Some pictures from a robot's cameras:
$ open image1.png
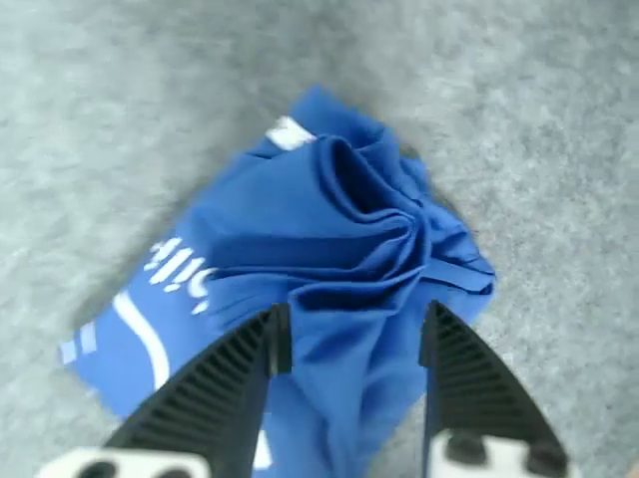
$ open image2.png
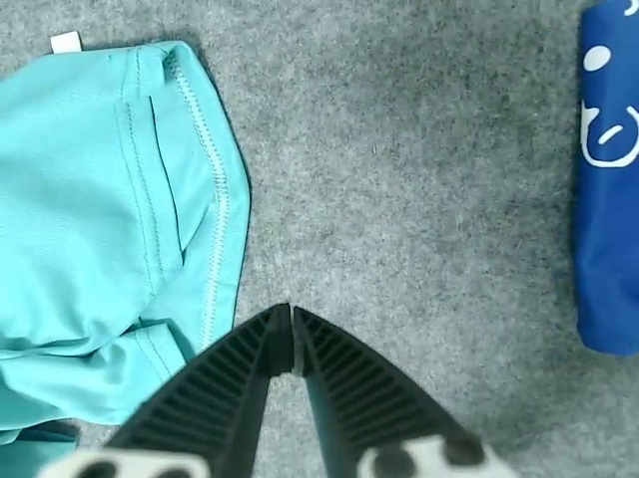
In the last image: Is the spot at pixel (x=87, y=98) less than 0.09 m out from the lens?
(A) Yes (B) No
(B) No
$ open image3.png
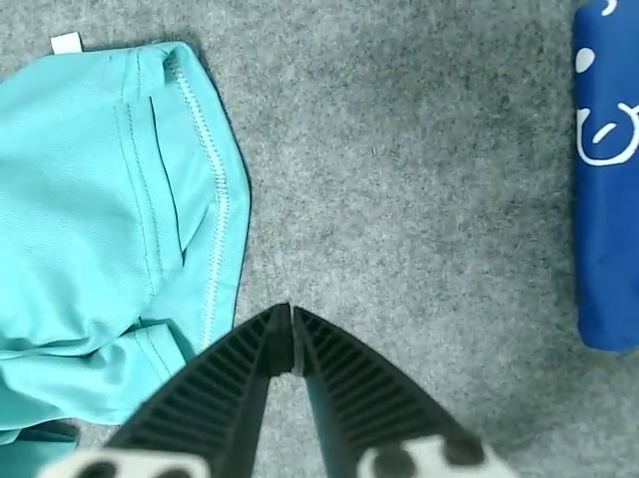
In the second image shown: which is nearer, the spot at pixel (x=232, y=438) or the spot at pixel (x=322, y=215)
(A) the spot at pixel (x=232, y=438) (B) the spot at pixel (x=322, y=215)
(A) the spot at pixel (x=232, y=438)
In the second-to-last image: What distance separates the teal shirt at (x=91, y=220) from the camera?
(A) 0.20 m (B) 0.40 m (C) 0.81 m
(A) 0.20 m
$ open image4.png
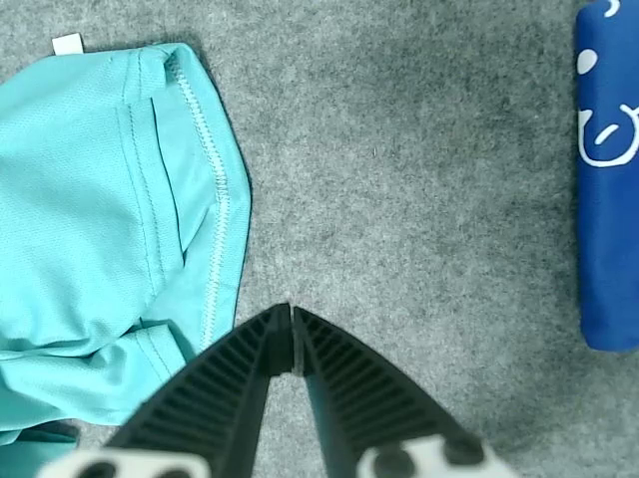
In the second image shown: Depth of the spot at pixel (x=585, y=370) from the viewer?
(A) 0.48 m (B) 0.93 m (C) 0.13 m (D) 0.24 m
(D) 0.24 m
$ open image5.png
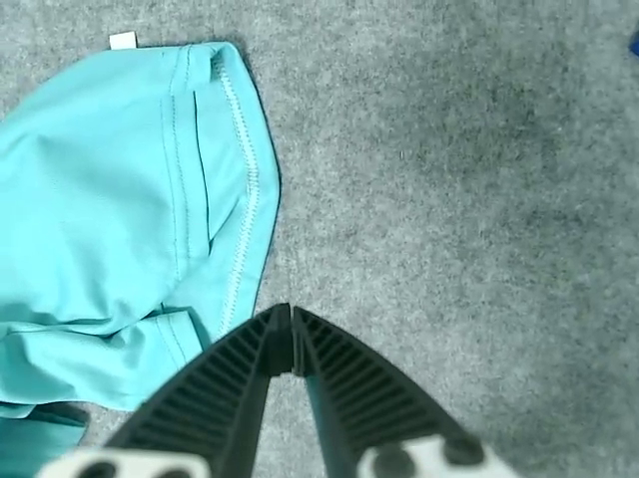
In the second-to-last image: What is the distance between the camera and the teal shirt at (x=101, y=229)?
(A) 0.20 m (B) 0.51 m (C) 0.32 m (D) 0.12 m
(A) 0.20 m
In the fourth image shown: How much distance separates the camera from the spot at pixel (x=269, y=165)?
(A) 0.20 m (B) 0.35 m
(A) 0.20 m
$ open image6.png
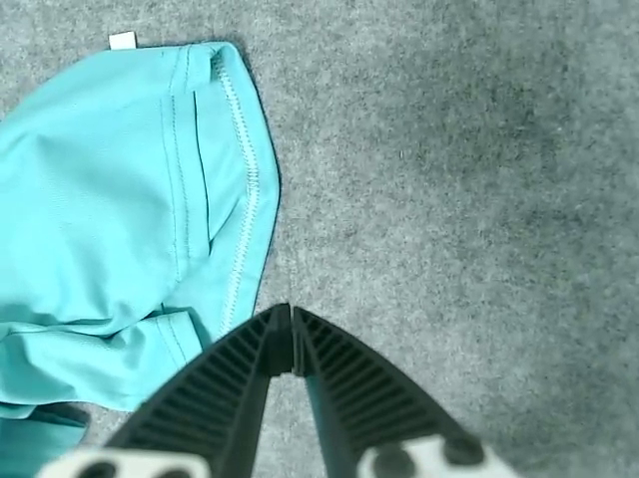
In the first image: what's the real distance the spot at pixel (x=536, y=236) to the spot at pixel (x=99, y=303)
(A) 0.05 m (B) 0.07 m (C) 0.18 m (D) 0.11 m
(C) 0.18 m
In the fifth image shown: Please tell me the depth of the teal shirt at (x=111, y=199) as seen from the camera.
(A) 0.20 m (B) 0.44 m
(A) 0.20 m
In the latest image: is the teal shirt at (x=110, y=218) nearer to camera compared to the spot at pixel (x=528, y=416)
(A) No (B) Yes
(B) Yes
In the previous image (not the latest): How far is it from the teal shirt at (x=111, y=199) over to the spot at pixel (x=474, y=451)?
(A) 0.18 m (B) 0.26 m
(A) 0.18 m
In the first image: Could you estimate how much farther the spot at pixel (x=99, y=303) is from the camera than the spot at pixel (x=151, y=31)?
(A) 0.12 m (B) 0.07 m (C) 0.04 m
(C) 0.04 m
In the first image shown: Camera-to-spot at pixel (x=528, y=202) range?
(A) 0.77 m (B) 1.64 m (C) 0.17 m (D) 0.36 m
(C) 0.17 m
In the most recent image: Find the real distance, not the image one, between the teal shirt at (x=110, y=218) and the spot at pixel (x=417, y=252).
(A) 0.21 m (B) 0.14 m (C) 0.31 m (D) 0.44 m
(B) 0.14 m
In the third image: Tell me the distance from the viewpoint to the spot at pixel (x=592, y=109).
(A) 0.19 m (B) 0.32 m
(A) 0.19 m
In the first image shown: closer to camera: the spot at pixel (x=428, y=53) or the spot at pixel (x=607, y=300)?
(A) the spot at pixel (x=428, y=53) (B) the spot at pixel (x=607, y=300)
(A) the spot at pixel (x=428, y=53)
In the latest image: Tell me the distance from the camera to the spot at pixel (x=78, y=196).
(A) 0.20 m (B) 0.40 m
(A) 0.20 m
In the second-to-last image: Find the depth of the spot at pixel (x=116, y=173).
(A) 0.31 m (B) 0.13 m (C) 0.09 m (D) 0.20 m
(D) 0.20 m
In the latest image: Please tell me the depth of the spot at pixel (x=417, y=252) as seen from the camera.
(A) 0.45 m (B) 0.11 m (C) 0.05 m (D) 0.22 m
(D) 0.22 m
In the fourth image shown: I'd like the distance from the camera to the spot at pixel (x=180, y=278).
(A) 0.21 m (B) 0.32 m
(A) 0.21 m
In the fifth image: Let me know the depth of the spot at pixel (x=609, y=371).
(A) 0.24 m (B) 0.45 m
(A) 0.24 m
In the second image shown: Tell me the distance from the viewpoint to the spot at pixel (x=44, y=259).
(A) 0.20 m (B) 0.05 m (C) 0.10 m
(A) 0.20 m
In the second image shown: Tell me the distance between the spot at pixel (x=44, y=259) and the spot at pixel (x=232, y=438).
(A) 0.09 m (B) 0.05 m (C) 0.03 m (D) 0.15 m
(D) 0.15 m
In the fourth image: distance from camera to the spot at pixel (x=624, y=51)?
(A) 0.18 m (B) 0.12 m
(A) 0.18 m
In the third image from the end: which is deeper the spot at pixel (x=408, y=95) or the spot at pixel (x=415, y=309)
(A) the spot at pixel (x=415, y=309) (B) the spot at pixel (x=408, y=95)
(A) the spot at pixel (x=415, y=309)
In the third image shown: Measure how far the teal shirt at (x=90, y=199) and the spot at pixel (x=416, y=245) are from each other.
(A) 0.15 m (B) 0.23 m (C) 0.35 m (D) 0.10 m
(A) 0.15 m
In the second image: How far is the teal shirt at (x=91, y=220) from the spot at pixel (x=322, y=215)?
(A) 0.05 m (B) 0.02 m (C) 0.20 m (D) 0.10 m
(D) 0.10 m
